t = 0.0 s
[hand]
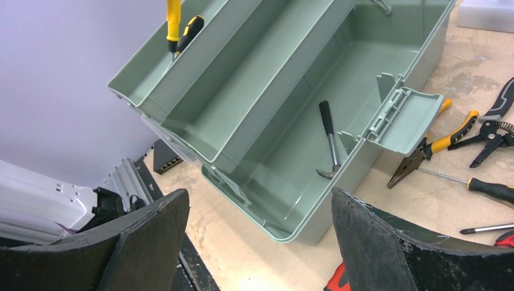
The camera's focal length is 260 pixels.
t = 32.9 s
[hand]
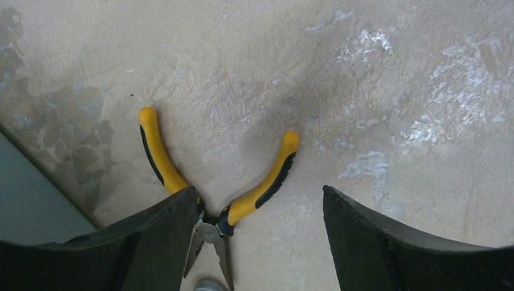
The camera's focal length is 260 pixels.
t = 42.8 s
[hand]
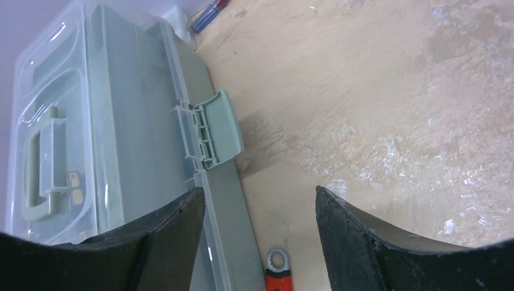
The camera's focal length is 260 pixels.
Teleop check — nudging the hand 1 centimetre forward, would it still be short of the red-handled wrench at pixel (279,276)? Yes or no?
Yes

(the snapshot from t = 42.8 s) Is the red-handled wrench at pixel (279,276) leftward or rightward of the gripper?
Right

